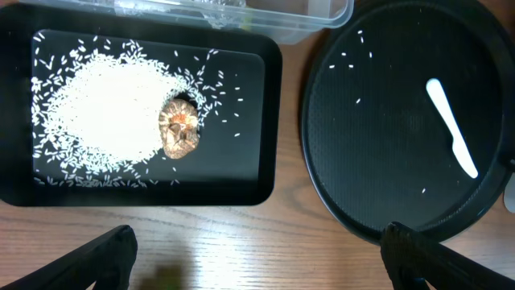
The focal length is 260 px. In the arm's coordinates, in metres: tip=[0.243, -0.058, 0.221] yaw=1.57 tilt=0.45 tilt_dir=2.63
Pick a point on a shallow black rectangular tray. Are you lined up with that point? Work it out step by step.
Shallow black rectangular tray: at (226, 172)
Spot straight below the gripper: (215, 159)
Gap right in the picture: about 0.014 m
Gap up in the picture: about -0.016 m
Picture right, in the arm's axes = (cos(yaw), sin(yaw)) = (cos(1.57), sin(1.57)) = (0.001, 1.000)
Picture up, in the arm's axes = (-sin(yaw), cos(yaw)) = (-1.000, 0.001)
Move = gap right * picture right + gap up * picture up = 0.014 * (0.001, 1.000) + (-0.016) * (-1.000, 0.001) = (0.016, 0.014) m
Goal = tip + move = (0.243, -0.058) + (0.016, 0.014) = (0.259, -0.044) m
Distance to move = sqrt(0.016^2 + 0.014^2) = 0.021 m
Lined up (within 0.02 m)? 0.021 >= 0.02, so no
